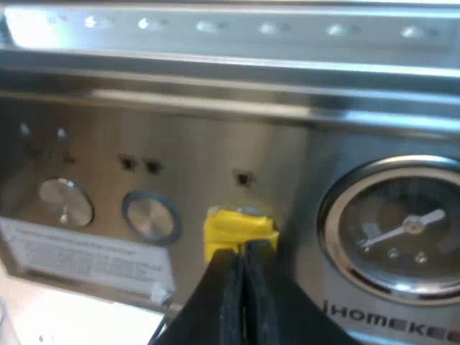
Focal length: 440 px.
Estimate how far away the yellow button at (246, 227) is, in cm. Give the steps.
Actual size ≈ 2.2 cm
Opposite edges: (203, 237), (275, 221)
Size in pixels = √((275 − 203)² + (237 − 221)²) = 74 px
Distance = focal length × actual size / size in pixels = 440 × 2.2 / 74 = 13.1 cm
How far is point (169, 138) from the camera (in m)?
0.113
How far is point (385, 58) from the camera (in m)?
0.093
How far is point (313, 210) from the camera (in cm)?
11.4
